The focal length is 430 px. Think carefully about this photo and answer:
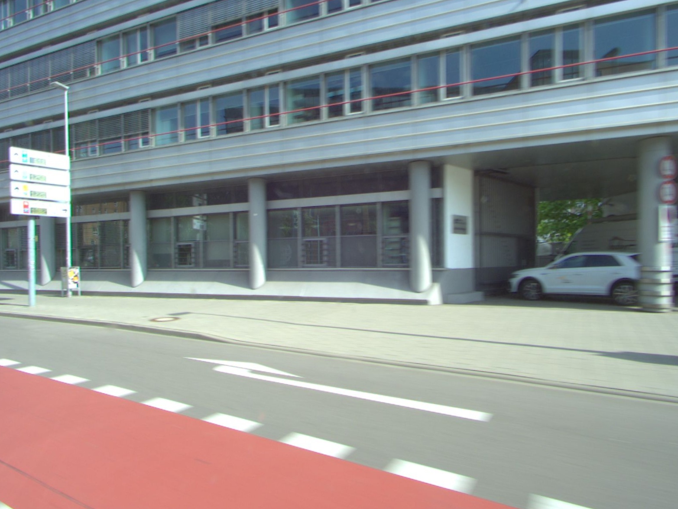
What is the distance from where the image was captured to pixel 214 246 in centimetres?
1721

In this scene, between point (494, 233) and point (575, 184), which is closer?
point (494, 233)

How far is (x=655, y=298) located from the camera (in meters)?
11.1

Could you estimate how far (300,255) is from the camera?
15.5 meters

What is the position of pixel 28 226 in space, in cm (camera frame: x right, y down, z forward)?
(-1613, -143, 2156)

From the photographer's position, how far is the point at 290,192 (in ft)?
52.1

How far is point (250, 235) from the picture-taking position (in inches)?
693

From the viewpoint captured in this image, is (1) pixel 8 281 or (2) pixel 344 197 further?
(1) pixel 8 281

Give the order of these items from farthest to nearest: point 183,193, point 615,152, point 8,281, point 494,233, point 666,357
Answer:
point 8,281 → point 183,193 → point 494,233 → point 615,152 → point 666,357

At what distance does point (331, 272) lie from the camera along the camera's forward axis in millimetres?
14950

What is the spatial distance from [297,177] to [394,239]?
416 centimetres

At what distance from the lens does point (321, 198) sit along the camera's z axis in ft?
49.7

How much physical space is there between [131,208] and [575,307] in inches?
659

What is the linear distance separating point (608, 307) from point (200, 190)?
1486 cm

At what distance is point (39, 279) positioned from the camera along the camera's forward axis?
20382mm

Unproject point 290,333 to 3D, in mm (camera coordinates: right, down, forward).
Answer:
(-1055, 1640, 9146)

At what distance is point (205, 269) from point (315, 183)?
5.64 metres

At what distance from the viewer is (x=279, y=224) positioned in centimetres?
1977

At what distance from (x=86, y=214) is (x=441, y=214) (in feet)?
54.1

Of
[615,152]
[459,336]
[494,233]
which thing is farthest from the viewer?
[494,233]

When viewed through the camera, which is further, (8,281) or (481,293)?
(8,281)

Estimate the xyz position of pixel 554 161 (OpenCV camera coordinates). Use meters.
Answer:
(6.66, -2.77, 13.47)

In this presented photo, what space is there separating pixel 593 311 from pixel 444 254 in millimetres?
4314
